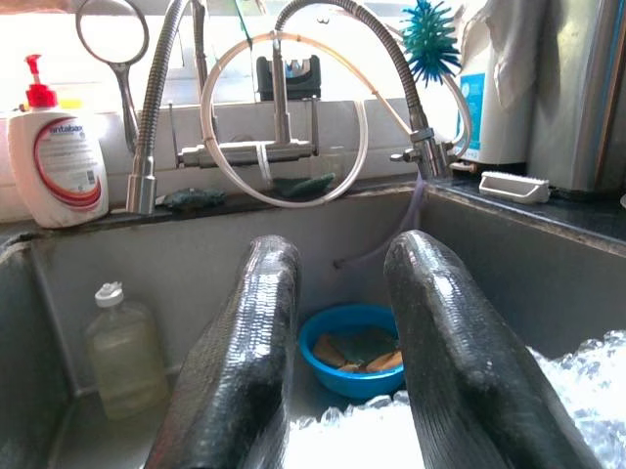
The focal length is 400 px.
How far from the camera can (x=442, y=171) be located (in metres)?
0.42

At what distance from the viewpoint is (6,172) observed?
0.48 m

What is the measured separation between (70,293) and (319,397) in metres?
0.33

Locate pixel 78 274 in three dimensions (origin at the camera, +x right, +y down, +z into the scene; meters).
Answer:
(-0.292, 0.047, 0.479)

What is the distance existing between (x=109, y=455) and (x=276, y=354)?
0.48 metres

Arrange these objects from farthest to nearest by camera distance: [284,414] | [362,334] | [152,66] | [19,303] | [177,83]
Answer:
1. [362,334]
2. [177,83]
3. [19,303]
4. [152,66]
5. [284,414]

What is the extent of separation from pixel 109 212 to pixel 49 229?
2.75 inches

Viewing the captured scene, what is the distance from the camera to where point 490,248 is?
46.5 centimetres

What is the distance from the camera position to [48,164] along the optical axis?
0.44m

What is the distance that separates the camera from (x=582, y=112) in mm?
433

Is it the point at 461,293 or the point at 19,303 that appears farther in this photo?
the point at 19,303

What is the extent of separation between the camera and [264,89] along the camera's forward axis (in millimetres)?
553

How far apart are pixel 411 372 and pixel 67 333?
20.96 inches

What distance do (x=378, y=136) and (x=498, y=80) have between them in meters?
0.18

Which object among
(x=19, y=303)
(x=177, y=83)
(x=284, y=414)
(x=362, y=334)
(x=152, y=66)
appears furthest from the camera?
(x=362, y=334)

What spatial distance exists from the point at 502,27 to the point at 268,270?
21.12 inches

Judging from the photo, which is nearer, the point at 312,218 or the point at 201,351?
the point at 201,351

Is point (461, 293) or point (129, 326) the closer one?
point (461, 293)

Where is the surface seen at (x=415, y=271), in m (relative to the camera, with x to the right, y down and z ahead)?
(0.020, 0.007, 0.080)

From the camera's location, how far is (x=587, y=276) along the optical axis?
352mm

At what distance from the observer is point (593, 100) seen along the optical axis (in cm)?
42.6

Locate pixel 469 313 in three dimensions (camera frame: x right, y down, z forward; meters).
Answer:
(0.025, 0.013, 0.064)

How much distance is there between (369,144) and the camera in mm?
608
